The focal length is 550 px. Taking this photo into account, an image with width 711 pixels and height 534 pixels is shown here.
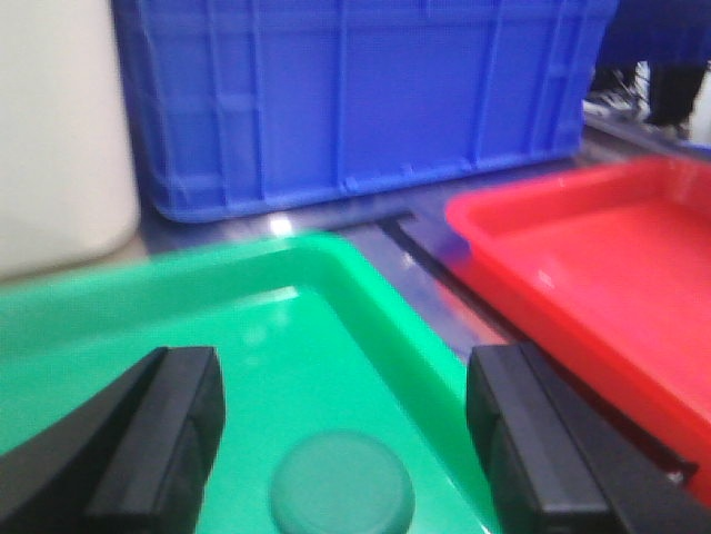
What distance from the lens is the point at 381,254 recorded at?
39.9cm

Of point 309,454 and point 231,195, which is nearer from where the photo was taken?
point 309,454

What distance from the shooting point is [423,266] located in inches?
15.13

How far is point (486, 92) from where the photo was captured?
48.3 cm

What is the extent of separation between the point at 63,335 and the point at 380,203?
0.263m

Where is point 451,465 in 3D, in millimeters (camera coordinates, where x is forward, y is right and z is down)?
(234, 45, 94)

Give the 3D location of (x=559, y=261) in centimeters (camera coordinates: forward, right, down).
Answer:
(39.4, 15.3, 1.3)

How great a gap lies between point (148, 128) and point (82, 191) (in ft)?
0.205

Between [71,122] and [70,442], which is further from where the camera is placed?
[71,122]

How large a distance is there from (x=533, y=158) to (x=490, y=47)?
129mm

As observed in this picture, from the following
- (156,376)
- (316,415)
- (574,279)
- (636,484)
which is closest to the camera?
(636,484)

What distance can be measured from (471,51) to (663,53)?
297 mm

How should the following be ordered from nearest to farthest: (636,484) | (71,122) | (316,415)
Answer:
1. (636,484)
2. (316,415)
3. (71,122)

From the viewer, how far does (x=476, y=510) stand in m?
0.221

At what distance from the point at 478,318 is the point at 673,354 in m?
0.108

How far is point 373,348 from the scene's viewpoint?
291mm

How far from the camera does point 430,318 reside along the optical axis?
0.335m

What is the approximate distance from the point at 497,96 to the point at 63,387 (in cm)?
40.8

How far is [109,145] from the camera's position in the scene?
1.186 feet

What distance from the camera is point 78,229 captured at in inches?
14.17

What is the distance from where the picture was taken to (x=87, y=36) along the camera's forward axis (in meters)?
0.322

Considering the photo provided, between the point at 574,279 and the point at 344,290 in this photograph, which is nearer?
the point at 344,290

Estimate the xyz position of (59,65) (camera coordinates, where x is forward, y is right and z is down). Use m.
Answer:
(0.310, -0.160, -0.101)
